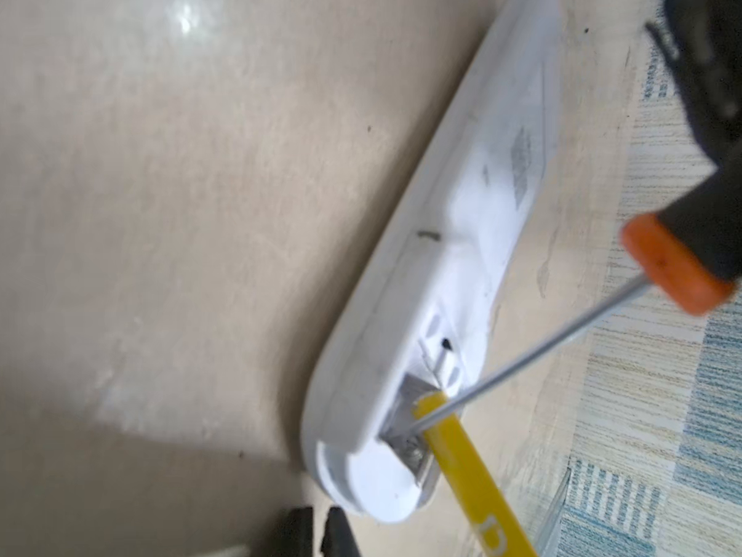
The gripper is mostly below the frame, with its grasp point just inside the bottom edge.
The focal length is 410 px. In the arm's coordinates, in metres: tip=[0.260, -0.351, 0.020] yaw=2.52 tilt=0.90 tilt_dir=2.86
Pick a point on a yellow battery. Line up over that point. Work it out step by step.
Yellow battery: pixel (506, 544)
Spot straight below the gripper: (296, 522)
Gap right in the image: about 0.021 m
Gap up in the image: about 0.003 m
Image right, in the arm's axes = (cos(yaw), sin(yaw)) = (cos(2.52), sin(2.52)) = (-0.813, 0.582)
Image up, in the arm's axes = (-sin(yaw), cos(yaw)) = (-0.582, -0.813)
Move = gap right * image right + gap up * image up = 0.021 * (-0.813, 0.582) + 0.003 * (-0.582, -0.813) = (-0.019, 0.010) m
New position = tip + move = (0.260, -0.351) + (-0.019, 0.010) = (0.241, -0.341) m
Length of the move = sqrt((-0.019)^2 + 0.010^2) = 0.021 m
Lined up to begin with (within 0.02 m)? 0.021 >= 0.02, so no
